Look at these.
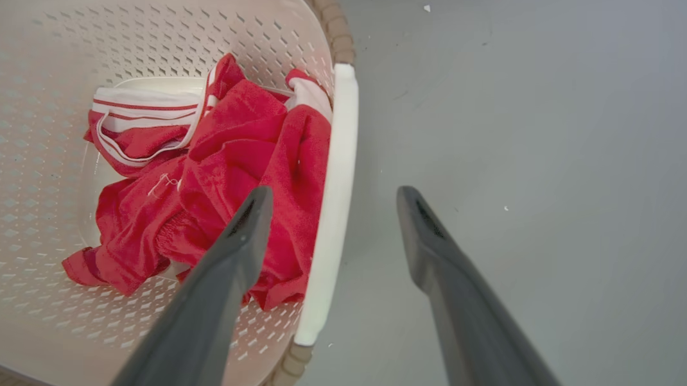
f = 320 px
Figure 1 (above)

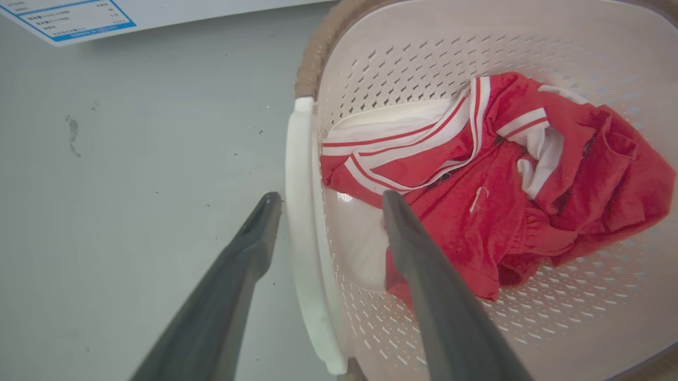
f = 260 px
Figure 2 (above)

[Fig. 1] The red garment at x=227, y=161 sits 20.2cm from the camera.
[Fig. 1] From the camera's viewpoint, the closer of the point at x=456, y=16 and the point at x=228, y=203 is the point at x=228, y=203.
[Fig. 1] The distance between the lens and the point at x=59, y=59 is 26.5cm.
